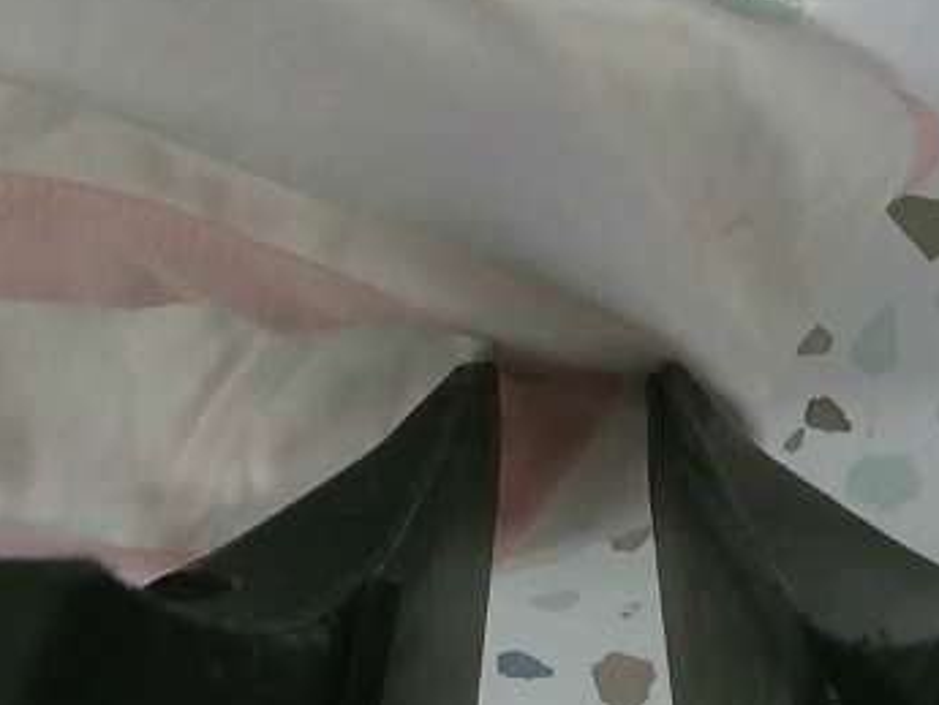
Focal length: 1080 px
> At what distance from the camera does the fabric @ x=118, y=167 appear (cm)? Return JSON.
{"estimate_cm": 12.4}
> I need to line up with the fabric @ x=118, y=167. How far sideways (cm)? Return JSON. Count right as positive.
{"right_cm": -5.2}
